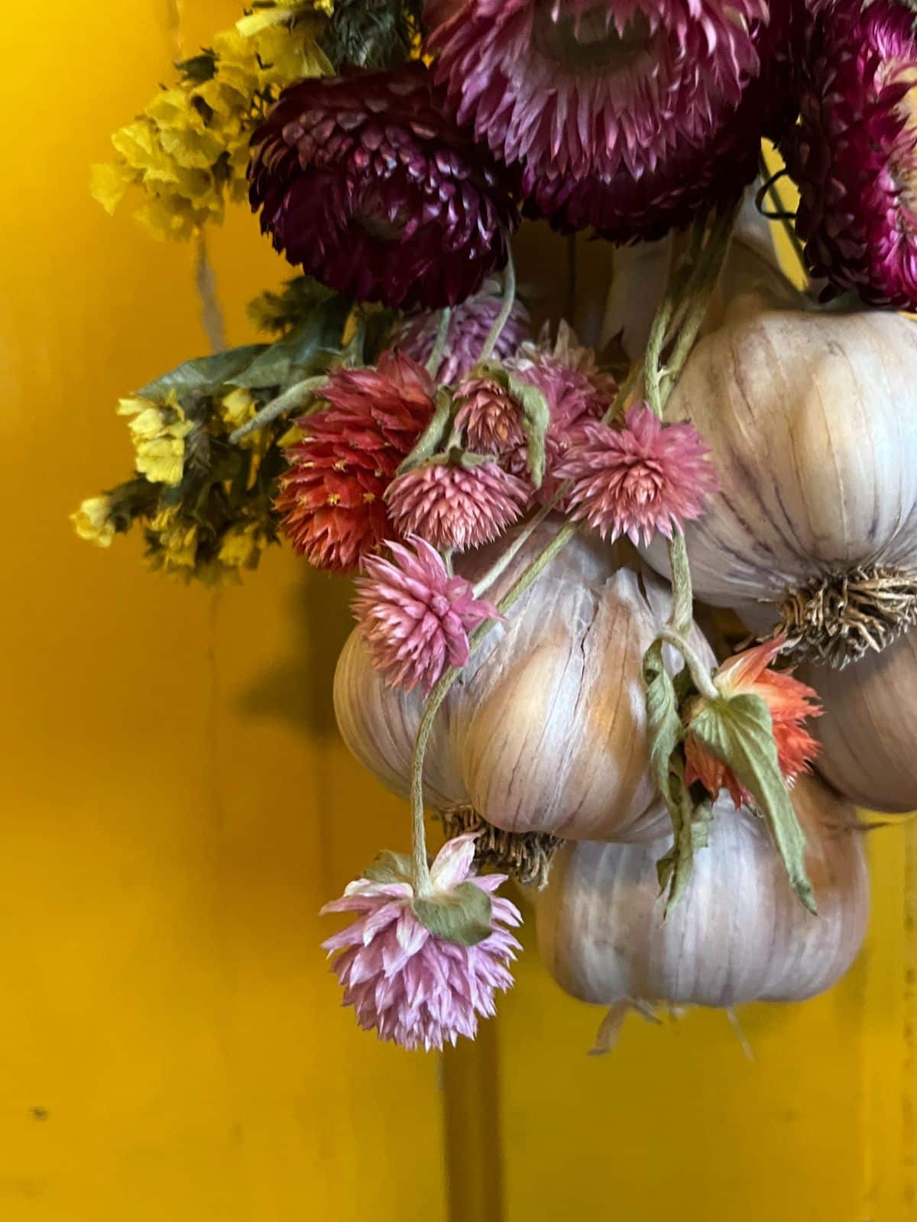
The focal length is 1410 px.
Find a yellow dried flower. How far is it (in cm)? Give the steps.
Position in the image: (209, 122)
Opposite edges: (114, 211), (312, 5)
Apparent span = √((312 − 114)² + (211 − 5)²) = 286 px
True span ≈ 4.7 cm
Distance from the camera = focal length × true span / apparent span = 1410 × 4.7 / 286 = 23.2 cm
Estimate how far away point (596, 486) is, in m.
0.198
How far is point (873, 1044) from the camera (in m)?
0.319
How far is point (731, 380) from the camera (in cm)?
20.4
